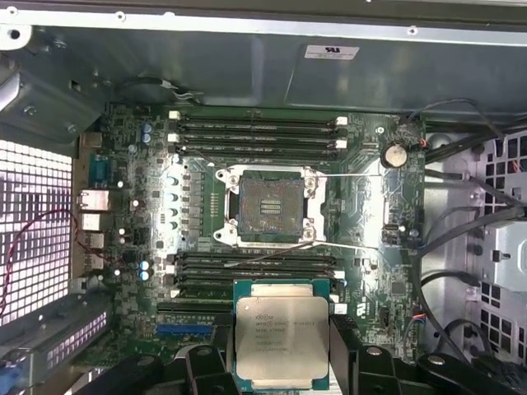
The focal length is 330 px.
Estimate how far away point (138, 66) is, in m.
0.225
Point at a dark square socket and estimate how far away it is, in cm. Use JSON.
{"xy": [268, 206], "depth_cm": 30.0}
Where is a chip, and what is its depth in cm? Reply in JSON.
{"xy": [280, 339], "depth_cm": 14.7}
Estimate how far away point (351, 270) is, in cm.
30.4
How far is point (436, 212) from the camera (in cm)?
32.0
